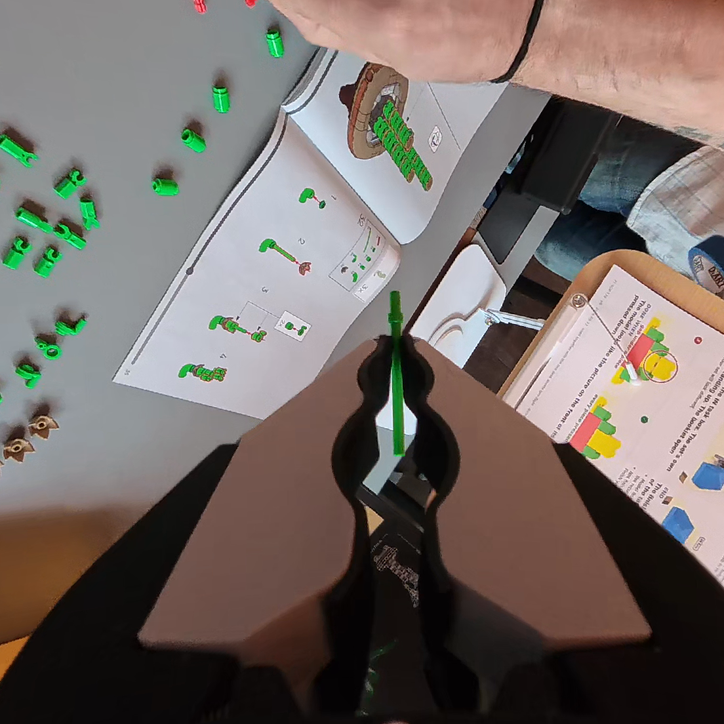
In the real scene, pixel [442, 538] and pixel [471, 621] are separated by 12 mm, point to point.
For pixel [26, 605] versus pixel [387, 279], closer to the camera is pixel [26, 605].
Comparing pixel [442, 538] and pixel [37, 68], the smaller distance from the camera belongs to pixel [442, 538].
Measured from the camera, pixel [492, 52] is 271 mm away.
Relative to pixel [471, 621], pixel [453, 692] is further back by 294 mm.
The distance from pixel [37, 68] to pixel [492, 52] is 207 mm.
